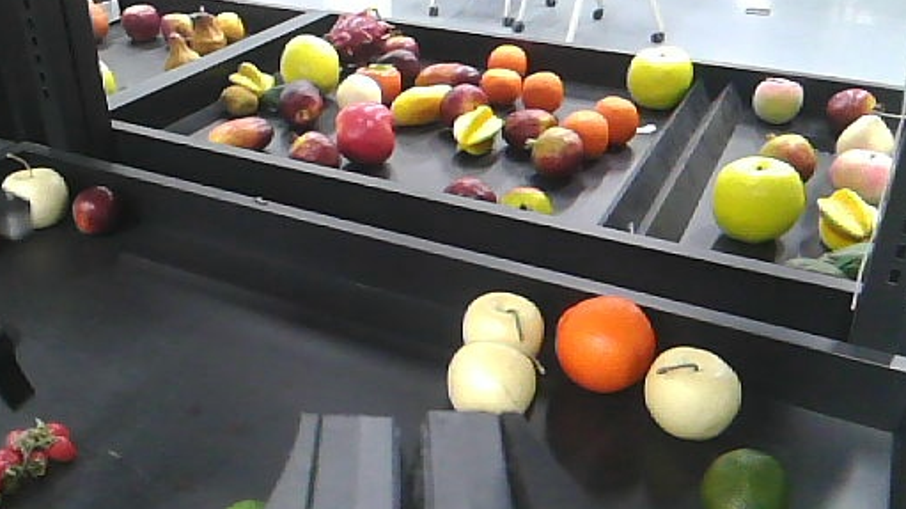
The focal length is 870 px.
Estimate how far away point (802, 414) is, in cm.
83.4
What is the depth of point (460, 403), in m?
0.797
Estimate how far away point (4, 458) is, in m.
0.731
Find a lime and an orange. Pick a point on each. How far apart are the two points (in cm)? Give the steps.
Lime: pixel (743, 483), depth ≈ 67.7 cm
Orange: pixel (605, 334), depth ≈ 81.5 cm
Offset in the image plane ≈ 12.4 cm
Depth offset = 81.5 - 67.7 = 13.8 cm
Distance = √(offset in the image plane² + depth offset²) = √(12.4² + 13.8²) = 18.6 cm
